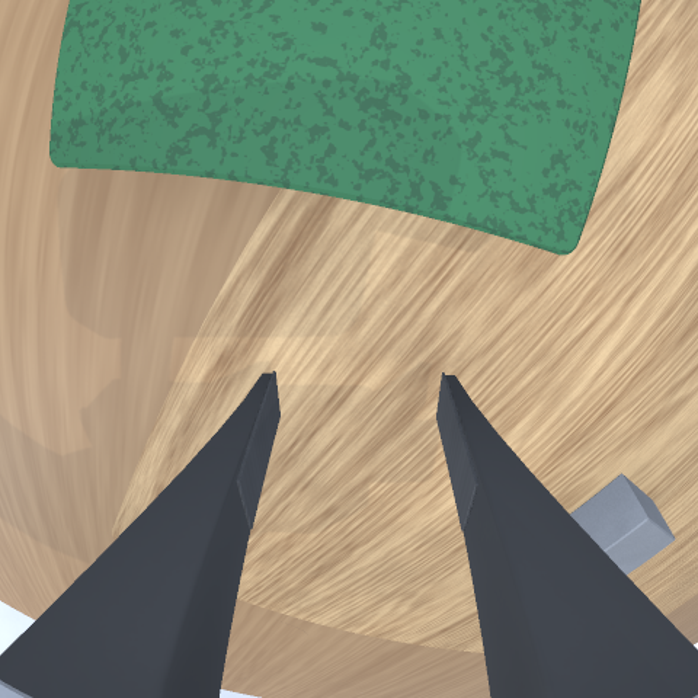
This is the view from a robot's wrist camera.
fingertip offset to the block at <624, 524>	0.091 m to the right, then 0.052 m down, then 0.007 m back
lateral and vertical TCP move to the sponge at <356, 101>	0.000 m to the left, then 0.060 m up
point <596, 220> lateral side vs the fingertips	Right
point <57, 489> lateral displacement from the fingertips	0.123 m to the left
